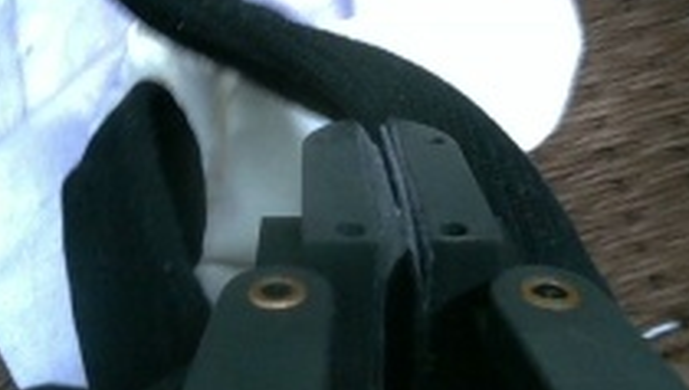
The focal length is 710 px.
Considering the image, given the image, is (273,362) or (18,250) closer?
(273,362)

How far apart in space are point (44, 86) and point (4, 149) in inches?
0.93

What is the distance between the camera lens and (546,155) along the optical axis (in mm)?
252

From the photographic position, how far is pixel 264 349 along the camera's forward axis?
0.214 feet

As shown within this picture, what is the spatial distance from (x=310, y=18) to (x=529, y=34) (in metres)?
0.071

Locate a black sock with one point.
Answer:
(300, 50)

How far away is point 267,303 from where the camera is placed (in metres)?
0.072

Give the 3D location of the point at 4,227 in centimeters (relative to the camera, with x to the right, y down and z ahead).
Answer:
(-8.9, 0.9, 18.3)

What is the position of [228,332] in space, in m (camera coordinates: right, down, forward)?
(-0.011, 0.013, 0.067)

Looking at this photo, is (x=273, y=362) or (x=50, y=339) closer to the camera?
(x=273, y=362)

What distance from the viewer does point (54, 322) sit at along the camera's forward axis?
0.603 feet

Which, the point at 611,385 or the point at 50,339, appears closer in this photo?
the point at 611,385

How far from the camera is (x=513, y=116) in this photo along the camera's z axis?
22.9 centimetres

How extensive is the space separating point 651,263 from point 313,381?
225 mm

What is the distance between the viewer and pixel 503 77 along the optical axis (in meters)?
0.226

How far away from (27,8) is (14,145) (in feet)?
0.145

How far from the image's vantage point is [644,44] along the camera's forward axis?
0.883 ft

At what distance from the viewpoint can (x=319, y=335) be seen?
0.067 m
